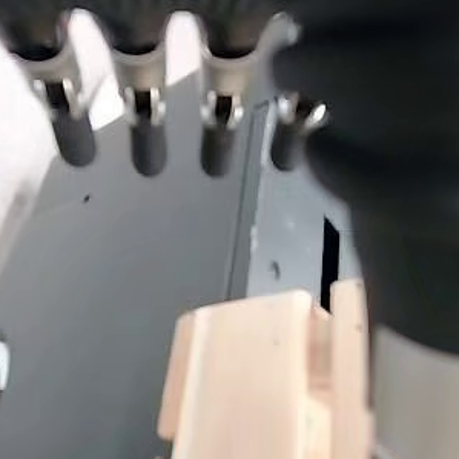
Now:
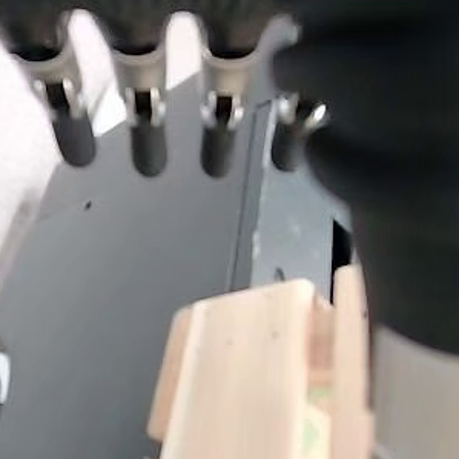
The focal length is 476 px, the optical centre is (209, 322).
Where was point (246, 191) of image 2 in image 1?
[244, 189]
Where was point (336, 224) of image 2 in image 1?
[329, 224]
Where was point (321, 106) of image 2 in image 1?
on the gripper
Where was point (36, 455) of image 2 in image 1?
[38, 439]
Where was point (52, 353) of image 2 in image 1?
[53, 342]
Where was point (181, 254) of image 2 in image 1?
[181, 248]
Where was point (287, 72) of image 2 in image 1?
on the gripper
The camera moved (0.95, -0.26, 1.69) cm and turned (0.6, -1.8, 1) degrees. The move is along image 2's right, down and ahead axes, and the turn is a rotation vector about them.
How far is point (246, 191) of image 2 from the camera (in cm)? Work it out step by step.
Same point in image 1: (244, 189)
Lens distortion: small
Without the rotation = (244, 189) rotated by (-0.6, 1.8, -1) degrees = (257, 193)
Parallax in x = 257 - 246 = 11 px
Pixels from centre = 257 - 209 = 48 px
Depth = (focal length · move right - pixels from centre · move ahead) / parallax = (476 · 0.95 - 48 · 1.69) / 11 = (452.2 - 81.12) / 11 = 371.08 / 11 = 33.7 cm
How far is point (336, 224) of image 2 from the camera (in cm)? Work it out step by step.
Same point in image 1: (329, 224)
Lens distortion: small
Without the rotation = (329, 224) rotated by (-0.6, 1.8, -1) degrees = (343, 226)
Parallax in x = 343 - 336 = 7 px, too small to triangulate
Depth by eye ≈ 42.0 cm
